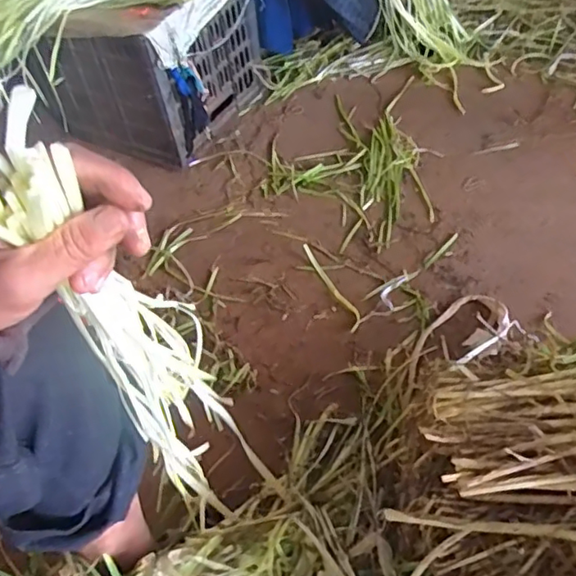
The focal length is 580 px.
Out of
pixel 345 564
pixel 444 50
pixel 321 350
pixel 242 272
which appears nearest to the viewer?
pixel 345 564

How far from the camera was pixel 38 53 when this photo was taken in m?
1.08

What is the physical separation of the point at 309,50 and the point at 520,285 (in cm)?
79.8

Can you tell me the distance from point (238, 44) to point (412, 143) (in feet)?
1.35

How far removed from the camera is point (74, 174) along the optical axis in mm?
244

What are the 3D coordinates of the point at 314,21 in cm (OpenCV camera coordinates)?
(6.4, -64.8, 137.5)

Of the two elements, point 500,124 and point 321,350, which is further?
point 500,124

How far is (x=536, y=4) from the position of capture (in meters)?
1.38

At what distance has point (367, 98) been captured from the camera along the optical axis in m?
1.25

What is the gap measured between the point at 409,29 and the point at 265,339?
2.806ft

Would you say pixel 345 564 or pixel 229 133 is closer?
pixel 345 564

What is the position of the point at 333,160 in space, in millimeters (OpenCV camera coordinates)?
(91, -254, 1139)

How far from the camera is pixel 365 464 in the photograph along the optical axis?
0.74 meters

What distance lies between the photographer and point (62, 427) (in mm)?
416

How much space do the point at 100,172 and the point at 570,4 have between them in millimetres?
1487

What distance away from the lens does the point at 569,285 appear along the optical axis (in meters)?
0.91

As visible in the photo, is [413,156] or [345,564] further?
[413,156]

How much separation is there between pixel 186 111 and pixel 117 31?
188 millimetres

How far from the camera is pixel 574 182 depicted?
1050mm

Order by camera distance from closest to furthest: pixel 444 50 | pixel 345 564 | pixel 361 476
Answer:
pixel 345 564 → pixel 361 476 → pixel 444 50

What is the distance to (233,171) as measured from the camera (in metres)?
1.15

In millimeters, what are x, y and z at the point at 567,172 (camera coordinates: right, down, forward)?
(515, -214, 1066)

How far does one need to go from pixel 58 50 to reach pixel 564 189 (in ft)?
3.22
